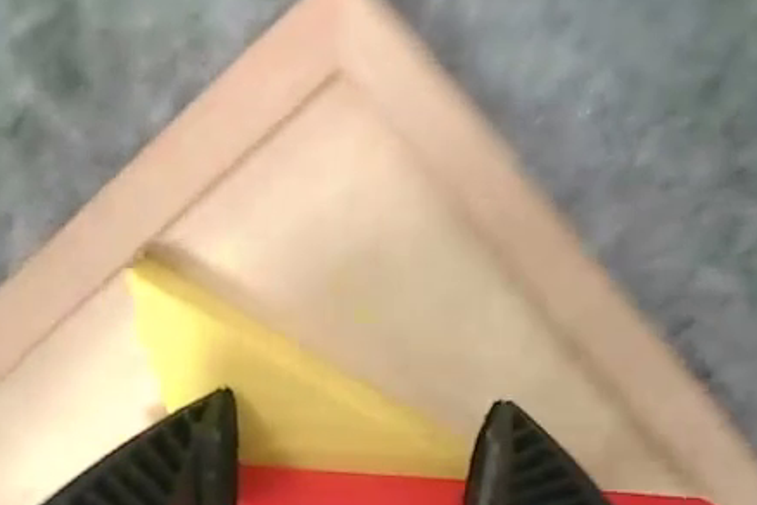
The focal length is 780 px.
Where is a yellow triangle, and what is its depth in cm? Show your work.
Location: (308, 415)
Edges: (245, 460), (308, 352)
Size in the image = √((308 − 245)² + (460 − 352)²) = 125 px
True size ≈ 2.1 cm
Distance from the camera = focal length × true size ÷ size in the image = 780 × 2.1 ÷ 125 = 13.1 cm
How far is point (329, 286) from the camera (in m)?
0.120
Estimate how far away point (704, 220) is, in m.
0.118
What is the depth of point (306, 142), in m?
0.111
